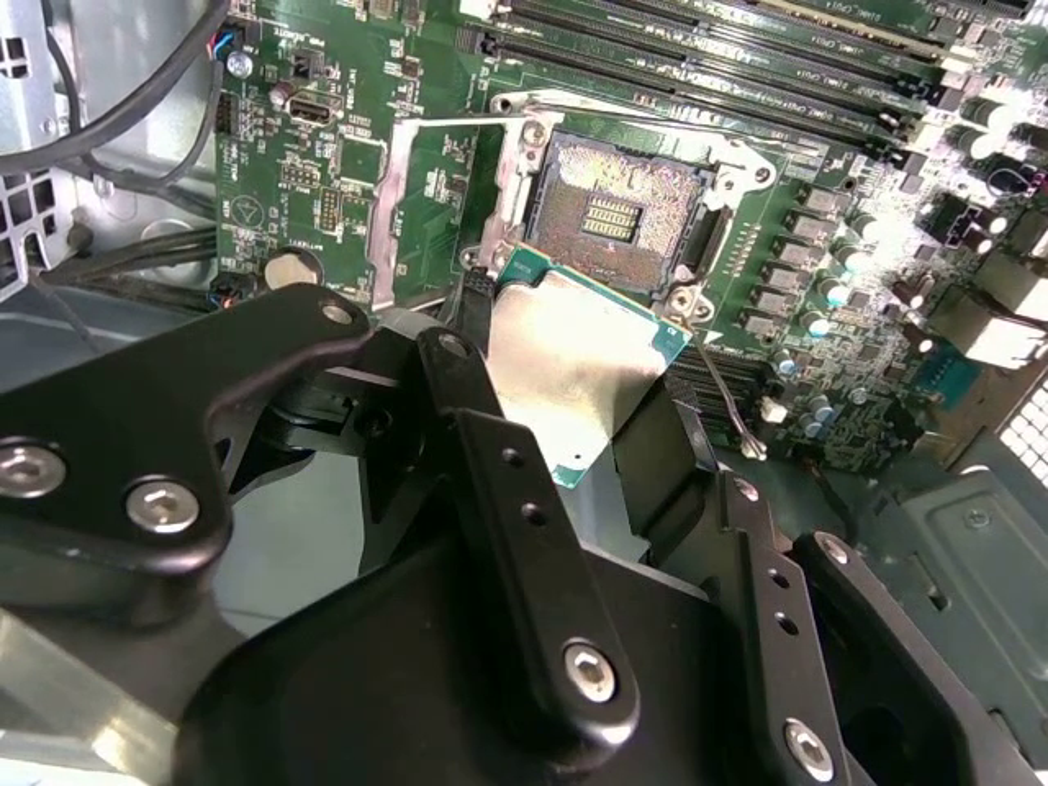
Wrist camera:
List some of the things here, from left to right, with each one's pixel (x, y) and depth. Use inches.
- black cable: [45, 290]; 9.6 in
- black cable: [72, 269]; 10.0 in
- black cable: [130, 112]; 6.6 in
- black cable: [149, 292]; 10.8 in
- black cable: [154, 261]; 10.2 in
- green motherboard: [821, 192]; 9.0 in
- black cable: [832, 498]; 11.2 in

